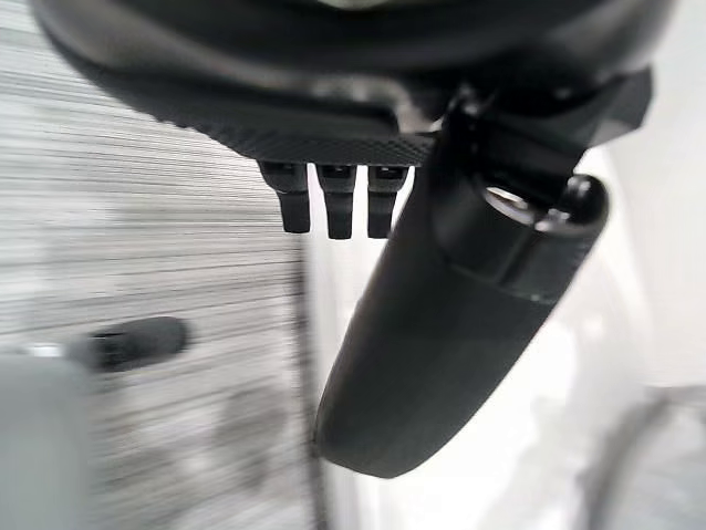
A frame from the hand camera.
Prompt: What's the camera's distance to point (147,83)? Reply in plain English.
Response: Depth: 5.4 cm.

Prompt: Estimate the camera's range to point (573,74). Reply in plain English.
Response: About 4.7 cm.

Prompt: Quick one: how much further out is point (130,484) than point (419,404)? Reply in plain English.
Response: Around 10.0 cm, I think.

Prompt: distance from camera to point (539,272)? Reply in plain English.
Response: Point (539,272) sits about 5.9 cm away.

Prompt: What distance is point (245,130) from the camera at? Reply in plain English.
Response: About 6.3 cm.

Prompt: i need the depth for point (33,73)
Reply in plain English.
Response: Roughly 20.2 cm.

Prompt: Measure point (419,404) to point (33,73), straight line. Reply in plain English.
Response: Somewhere around 27.6 cm.

